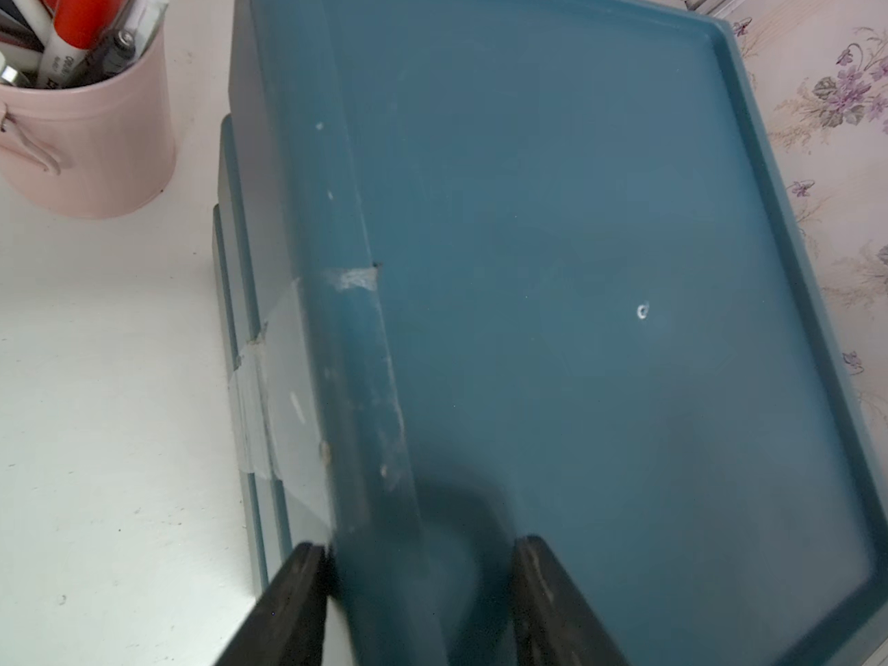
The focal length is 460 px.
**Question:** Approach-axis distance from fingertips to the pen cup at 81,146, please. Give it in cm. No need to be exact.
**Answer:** 15 cm

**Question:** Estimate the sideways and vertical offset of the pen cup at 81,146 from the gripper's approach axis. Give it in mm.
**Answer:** 155 mm to the left / 52 mm up

